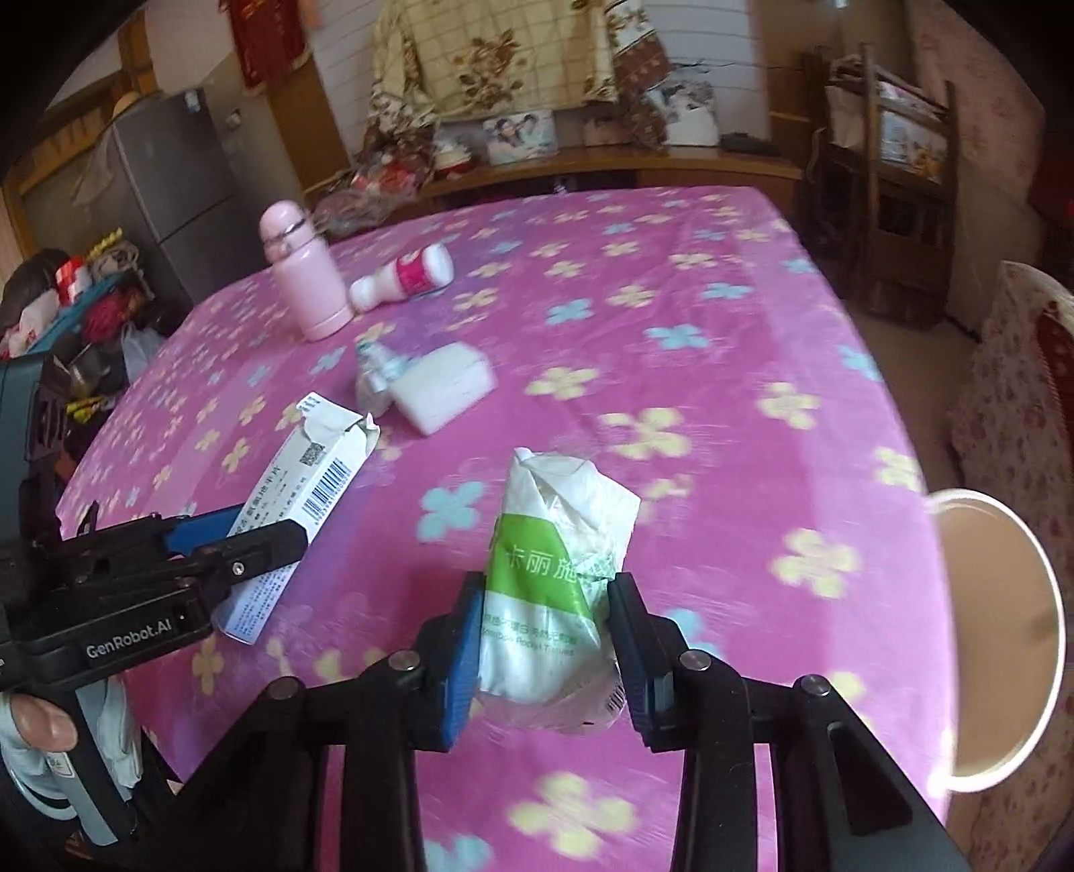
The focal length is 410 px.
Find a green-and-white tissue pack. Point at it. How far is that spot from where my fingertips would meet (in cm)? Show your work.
Where the fingertips would meet: pixel (547, 587), depth ≈ 12.9 cm
Green-and-white tissue pack: pixel (550, 673), depth ≈ 9.8 cm
Forward = object depth - fingertip depth = 9.8 - 12.9 = -3.1 cm
Right of the fingertips ≈ 0.0 cm
Down from the fingertips ≈ 1.5 cm
Distance = √(forward² + right² + down²) = √((-3.1)² + 0.0² + 1.5²) = 3.4 cm
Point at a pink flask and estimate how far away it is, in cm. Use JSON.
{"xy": [307, 277], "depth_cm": 34.8}
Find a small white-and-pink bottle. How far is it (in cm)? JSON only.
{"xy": [423, 270], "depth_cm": 37.2}
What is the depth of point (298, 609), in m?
0.20
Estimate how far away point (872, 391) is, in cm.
21.4
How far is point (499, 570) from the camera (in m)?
0.11
